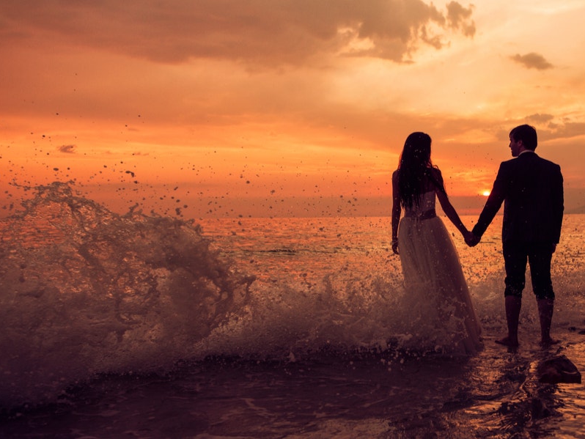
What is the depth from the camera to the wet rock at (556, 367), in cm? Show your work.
Edge pixels: (536, 375), (581, 374)
Actual size across the line of sight ~ 35.0 cm
Size in pixels = sqrt((581 - 536)**2 + (375 - 374)**2) = 45 px
Focal length ~ 500 px
Depth = focal length * actual size / size in pixels = 500 * 35.0 / 45 = 388.9 cm
